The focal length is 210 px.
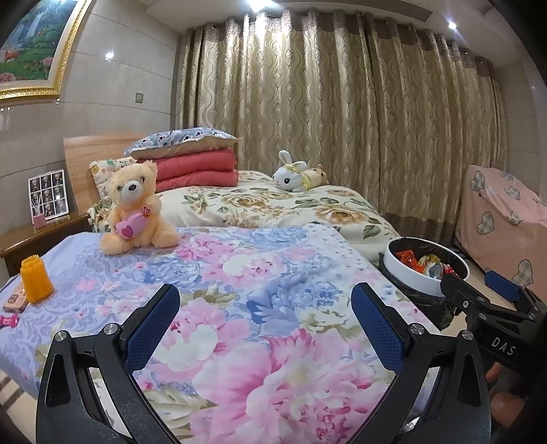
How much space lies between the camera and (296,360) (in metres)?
0.187

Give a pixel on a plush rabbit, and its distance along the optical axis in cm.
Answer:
[293,171], 98.1 cm

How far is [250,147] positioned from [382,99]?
123.6 centimetres

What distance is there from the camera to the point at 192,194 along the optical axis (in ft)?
2.771

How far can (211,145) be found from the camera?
993 mm

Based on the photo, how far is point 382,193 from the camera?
157.2 cm

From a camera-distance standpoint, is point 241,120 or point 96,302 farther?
point 241,120

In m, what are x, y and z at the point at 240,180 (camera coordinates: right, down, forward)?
(-0.148, -0.285, 1.353)

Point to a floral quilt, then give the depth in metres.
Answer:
[260, 307], 0.276 metres

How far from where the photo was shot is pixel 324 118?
4.941 ft

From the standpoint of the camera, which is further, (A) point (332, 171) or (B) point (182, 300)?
(A) point (332, 171)

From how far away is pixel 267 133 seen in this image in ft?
5.515

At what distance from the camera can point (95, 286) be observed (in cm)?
28.2

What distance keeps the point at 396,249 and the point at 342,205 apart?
13.64 inches

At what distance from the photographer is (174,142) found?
36.78 inches

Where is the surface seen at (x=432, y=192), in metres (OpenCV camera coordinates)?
(1.511, -0.285, 1.417)

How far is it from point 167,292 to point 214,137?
1014 millimetres

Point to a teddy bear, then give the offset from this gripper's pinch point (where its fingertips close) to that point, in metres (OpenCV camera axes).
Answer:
(134, 212), offset (-0.286, -0.062, 0.278)

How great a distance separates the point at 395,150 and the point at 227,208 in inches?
61.32

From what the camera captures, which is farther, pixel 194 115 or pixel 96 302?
pixel 194 115
